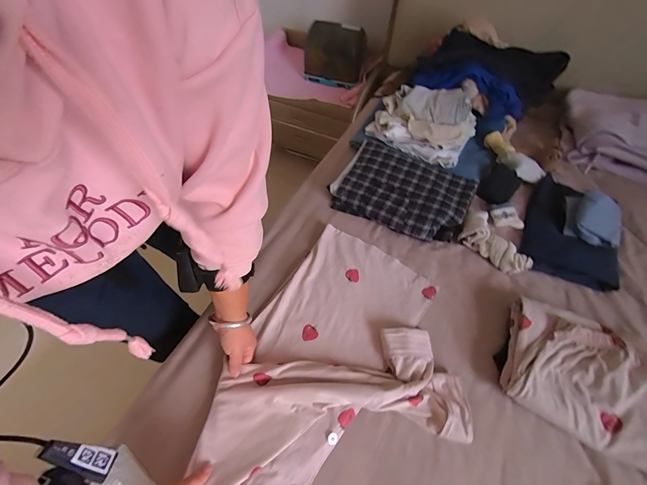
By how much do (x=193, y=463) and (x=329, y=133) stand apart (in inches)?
48.70

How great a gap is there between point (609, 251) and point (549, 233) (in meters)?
0.106

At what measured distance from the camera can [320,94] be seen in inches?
50.06

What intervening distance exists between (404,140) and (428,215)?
0.246m

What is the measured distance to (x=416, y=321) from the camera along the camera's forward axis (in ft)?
1.822

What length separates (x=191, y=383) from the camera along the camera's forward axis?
51.8cm

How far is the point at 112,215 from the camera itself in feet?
0.768

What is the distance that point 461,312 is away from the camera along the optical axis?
1.896 feet

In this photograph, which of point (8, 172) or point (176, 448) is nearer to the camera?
point (8, 172)

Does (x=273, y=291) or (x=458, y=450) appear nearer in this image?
(x=458, y=450)

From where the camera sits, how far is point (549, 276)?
2.045ft

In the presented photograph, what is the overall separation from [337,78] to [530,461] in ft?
4.406

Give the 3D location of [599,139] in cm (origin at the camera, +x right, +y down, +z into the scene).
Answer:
(68.2, -25.6, 73.3)

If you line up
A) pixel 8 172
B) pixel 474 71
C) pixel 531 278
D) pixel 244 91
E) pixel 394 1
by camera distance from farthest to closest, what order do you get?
pixel 394 1, pixel 474 71, pixel 531 278, pixel 244 91, pixel 8 172

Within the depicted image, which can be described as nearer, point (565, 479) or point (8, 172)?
point (8, 172)

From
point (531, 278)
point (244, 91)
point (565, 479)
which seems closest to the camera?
point (244, 91)

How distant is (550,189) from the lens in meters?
0.716

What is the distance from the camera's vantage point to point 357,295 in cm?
58.2

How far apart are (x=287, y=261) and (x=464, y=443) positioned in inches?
17.98

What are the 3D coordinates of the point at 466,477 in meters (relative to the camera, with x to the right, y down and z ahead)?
(0.209, 0.343, 0.432)

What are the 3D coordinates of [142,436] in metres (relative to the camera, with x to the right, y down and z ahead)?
(-0.290, 0.312, 0.475)

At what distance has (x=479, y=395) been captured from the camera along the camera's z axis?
497 millimetres

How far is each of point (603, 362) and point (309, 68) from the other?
52.28 inches
